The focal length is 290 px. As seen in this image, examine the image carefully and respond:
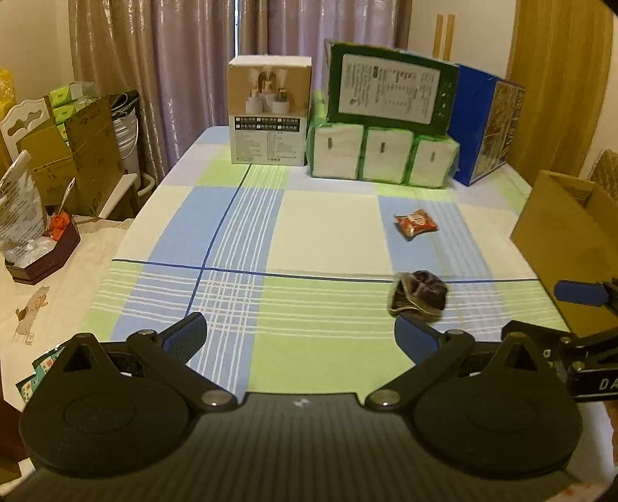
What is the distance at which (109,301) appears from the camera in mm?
265

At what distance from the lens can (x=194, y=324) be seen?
0.119m

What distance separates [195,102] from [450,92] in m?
1.308

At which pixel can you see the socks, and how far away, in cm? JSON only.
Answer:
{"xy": [419, 295], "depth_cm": 25.9}

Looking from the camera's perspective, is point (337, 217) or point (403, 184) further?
point (403, 184)

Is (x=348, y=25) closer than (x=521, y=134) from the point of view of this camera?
No

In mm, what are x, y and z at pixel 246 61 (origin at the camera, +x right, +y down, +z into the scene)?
(-87, -289, 386)

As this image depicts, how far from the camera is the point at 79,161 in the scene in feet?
2.463

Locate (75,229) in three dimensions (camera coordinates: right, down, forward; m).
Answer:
(-0.715, -0.047, 0.709)

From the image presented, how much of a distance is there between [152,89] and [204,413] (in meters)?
1.564

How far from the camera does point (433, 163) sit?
43.9cm

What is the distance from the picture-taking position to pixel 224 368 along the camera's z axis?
0.743 ft

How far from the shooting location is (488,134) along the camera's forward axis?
1.401ft

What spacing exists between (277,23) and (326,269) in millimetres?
1279

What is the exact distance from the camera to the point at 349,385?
0.220 meters

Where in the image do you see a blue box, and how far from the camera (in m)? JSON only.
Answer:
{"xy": [486, 127], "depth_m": 0.410}

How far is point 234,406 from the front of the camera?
0.058 metres

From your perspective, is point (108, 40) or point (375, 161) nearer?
point (375, 161)
